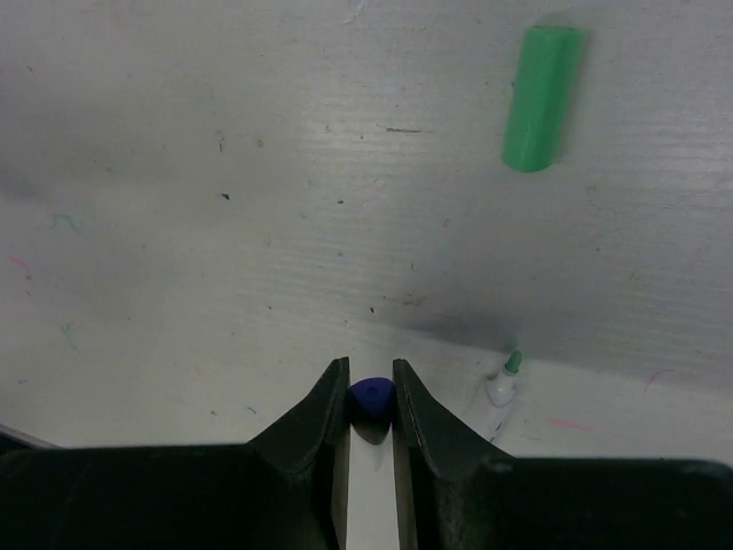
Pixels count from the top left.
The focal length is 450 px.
> If you stretched a string from point [305, 103] straight to point [246, 363], how long would it be in millimetres? Digits only.
128
> Between point [280, 190] and point [246, 363], which is further from where the shot was taken?
point [246, 363]
> Can you tell how far point [305, 103] is from the camera in millimetres? Digits only.
130
> Which of point [190, 41] and point [25, 165] is the camera farther from?
point [25, 165]
> From the camera, how far is point [356, 392] in millimetres? Digits only.
116
